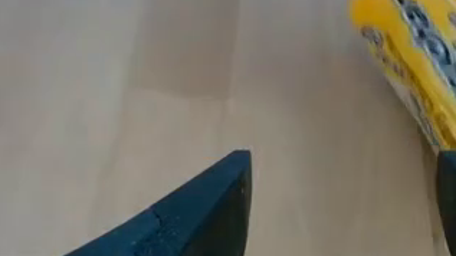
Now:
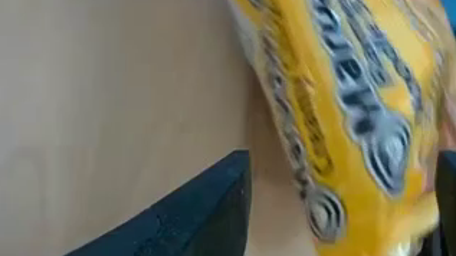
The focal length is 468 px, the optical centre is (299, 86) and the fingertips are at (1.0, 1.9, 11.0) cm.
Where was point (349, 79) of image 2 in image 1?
out of view
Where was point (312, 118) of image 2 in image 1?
[453, 140]
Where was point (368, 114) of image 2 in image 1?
out of view
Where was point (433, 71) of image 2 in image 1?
out of view
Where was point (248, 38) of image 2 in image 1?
[403, 96]
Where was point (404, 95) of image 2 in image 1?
out of view
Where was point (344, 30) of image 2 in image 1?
out of view
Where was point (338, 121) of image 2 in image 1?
out of view
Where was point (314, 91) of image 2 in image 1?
[449, 122]
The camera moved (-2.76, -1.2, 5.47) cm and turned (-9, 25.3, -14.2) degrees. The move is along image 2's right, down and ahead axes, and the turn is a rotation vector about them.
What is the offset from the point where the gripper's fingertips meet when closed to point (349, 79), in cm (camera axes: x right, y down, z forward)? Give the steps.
In image 1: out of view, so can't triangulate
Depth by eye ≈ 13.0 cm
Right of the camera = (x - centre x) × depth / focal length = (349 - 299) × 13.0 / 468 = 1.4 cm
Down from the camera = (y - centre y) × depth / focal length = (79 - 86) × 13.0 / 468 = -0.2 cm
From the fingertips = (right, down, depth) - fingertips = (1.4, -0.2, 13.0) - (1.0, 1.9, 11.0) = (0.4, -2.1, 2.0) cm
Would closing now pinch that exact spot? no
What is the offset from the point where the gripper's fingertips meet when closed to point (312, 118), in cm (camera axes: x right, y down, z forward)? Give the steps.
In image 1: (453, 140)
Lens distortion: small
Without the rotation = (453, 140) rotated by (9, -25.3, 14.2) degrees = (234, 74)
Parallax in x = 234 - 312 = -78 px
Pixels from centre = 234 - 299 = -65 px
Depth = (focal length × move right - pixels from centre × move ahead) / parallax = (468 × (-2.76) - (-65) × 5.47) / (-78) = (-1291.68 - (-355.55)) / (-78) = -936.13 / (-78) = 12.0 cm
Right of the camera = (x - centre x) × depth / focal length = (312 - 299) × 12.0 / 468 = 0.3 cm
Down from the camera = (y - centre y) × depth / focal length = (118 - 86) × 12.0 / 468 = 0.8 cm
From the fingertips = (right, down, depth) - fingertips = (0.3, 0.8, 12.0) - (1.0, 1.9, 11.0) = (-0.7, -1.1, 1.0) cm
Would closing now pinch that exact spot? maybe
